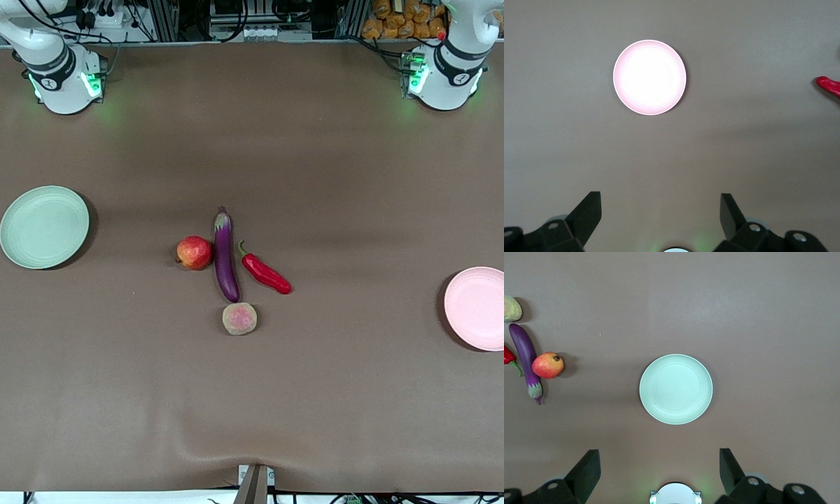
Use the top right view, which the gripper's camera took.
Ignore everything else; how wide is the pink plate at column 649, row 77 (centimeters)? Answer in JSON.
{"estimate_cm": 19.8}
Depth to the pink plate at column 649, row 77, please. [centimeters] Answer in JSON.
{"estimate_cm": 56.2}
